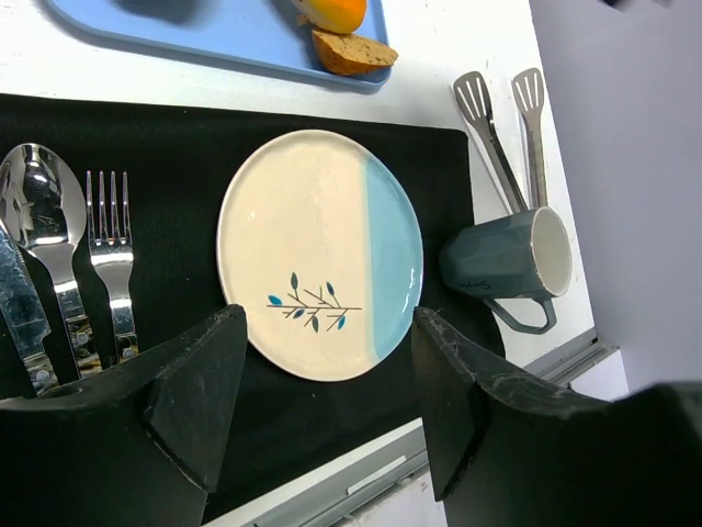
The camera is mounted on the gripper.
Input: Which is nearest the camera out of the point at 176,430 and the plate located at 318,243? Format: JSON
Output: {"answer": "point at 176,430"}
Input: whats closer to the camera the point at 578,266 or the point at 449,355
Format: JSON
Output: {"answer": "point at 449,355"}
Input: Point to a fork, then give the depth in mm. Format: JSON
Output: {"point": [109, 253], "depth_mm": 263}
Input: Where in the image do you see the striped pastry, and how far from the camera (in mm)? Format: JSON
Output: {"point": null, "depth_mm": null}
Input: Locate the black mat and estimate the distance from the camera (mm). Format: JSON
Output: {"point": [165, 132], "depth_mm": 296}
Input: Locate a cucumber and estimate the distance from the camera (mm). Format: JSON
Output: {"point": null, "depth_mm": null}
